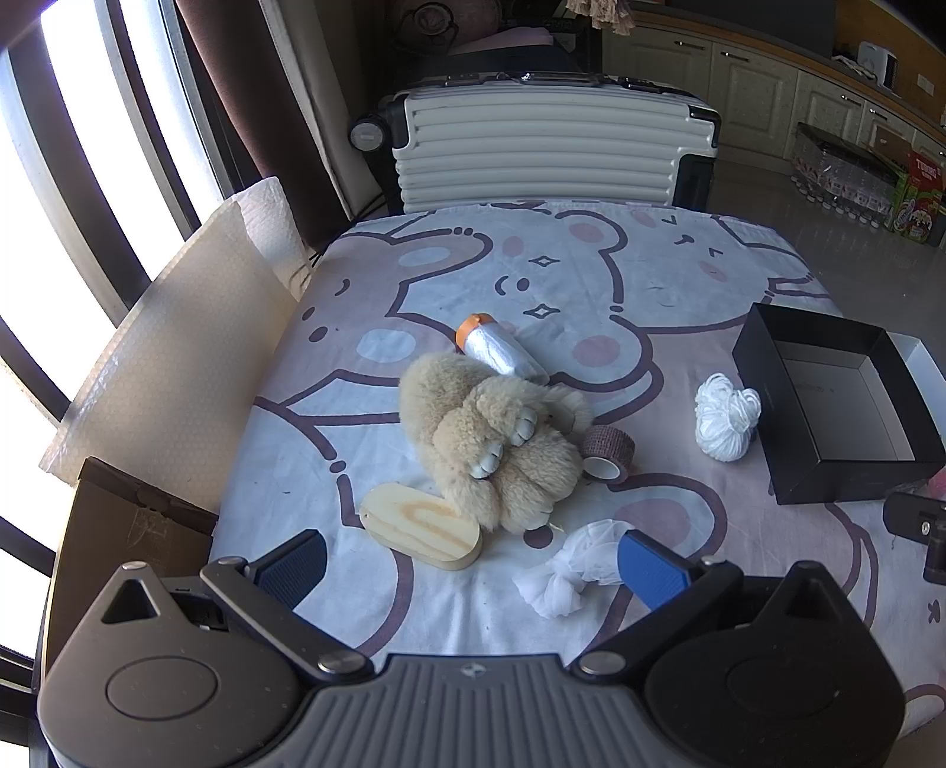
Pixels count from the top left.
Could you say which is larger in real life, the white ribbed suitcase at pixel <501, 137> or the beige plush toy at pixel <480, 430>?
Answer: The white ribbed suitcase
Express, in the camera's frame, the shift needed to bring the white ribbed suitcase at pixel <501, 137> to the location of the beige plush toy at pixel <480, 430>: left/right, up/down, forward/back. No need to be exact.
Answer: Left 33 millimeters / down 405 millimeters / back 220 millimeters
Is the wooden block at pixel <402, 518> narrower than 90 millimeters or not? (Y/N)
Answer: Y
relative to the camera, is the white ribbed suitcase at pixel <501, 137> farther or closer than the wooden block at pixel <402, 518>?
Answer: Farther
